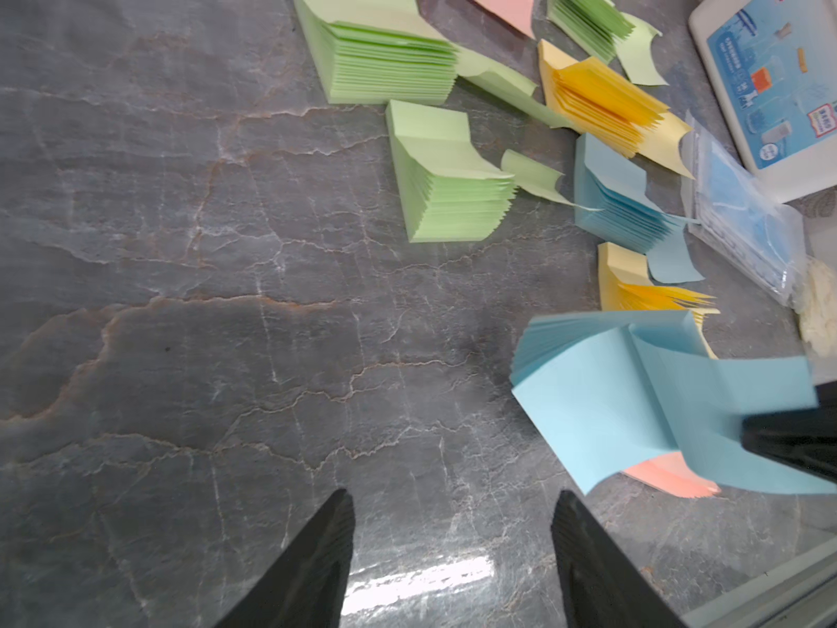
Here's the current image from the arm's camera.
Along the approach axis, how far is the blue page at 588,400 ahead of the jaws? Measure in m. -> 0.058 m forward.
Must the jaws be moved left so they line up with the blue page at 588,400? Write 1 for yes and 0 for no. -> 0
